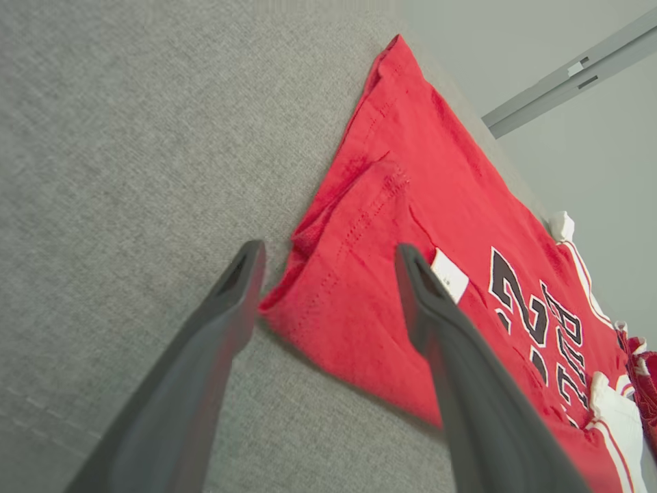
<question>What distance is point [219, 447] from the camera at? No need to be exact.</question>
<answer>10 cm</answer>
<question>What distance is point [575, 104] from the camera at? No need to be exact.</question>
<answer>64 cm</answer>
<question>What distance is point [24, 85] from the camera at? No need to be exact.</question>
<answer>9 cm</answer>
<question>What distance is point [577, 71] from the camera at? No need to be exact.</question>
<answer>60 cm</answer>
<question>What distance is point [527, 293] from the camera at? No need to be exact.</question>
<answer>26 cm</answer>
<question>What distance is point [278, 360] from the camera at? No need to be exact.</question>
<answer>12 cm</answer>
